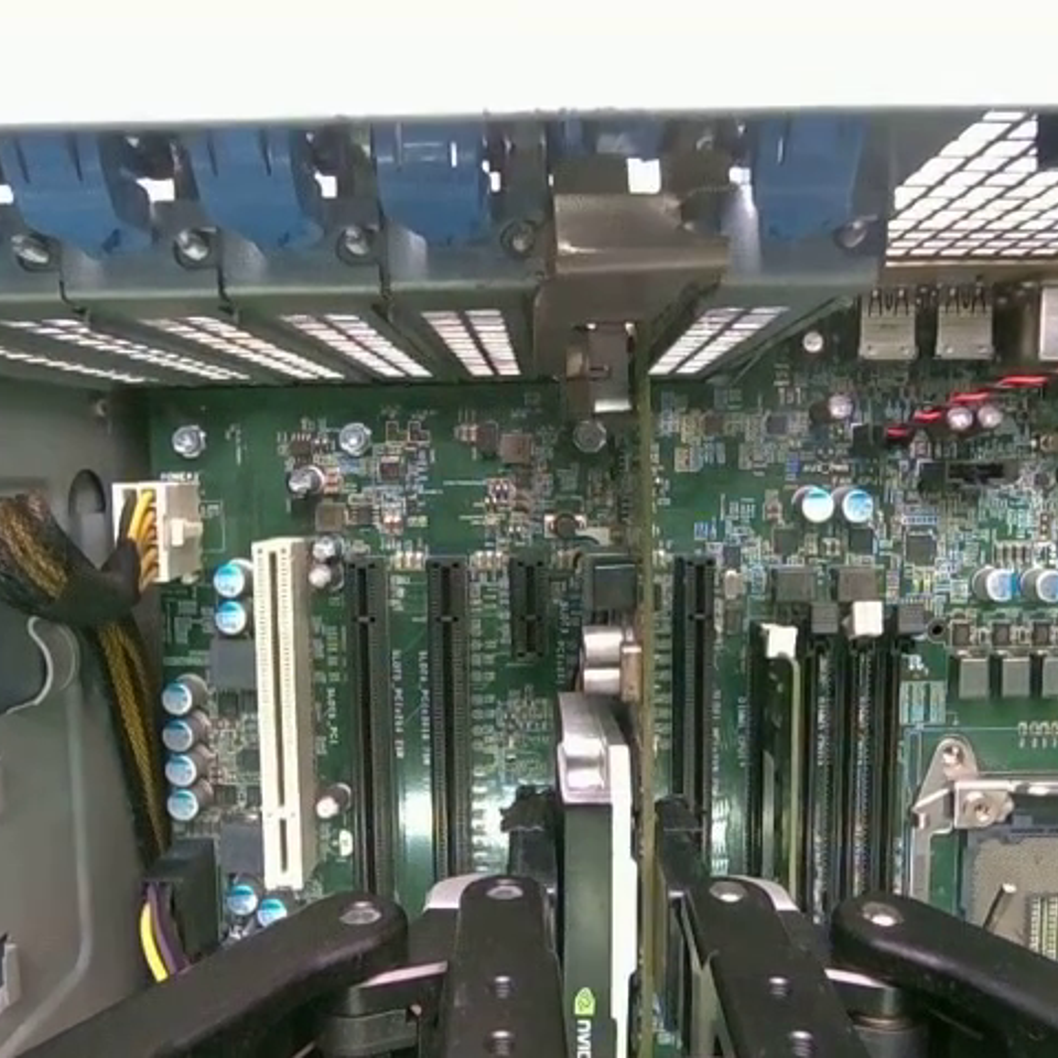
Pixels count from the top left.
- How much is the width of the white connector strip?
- Approximately 1.3 centimeters.
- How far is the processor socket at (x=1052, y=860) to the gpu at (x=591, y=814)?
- Approximately 15.8 centimeters.
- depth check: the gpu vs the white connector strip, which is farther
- The white connector strip.
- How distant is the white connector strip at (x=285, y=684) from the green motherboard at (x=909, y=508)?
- Approximately 16.0 centimeters.
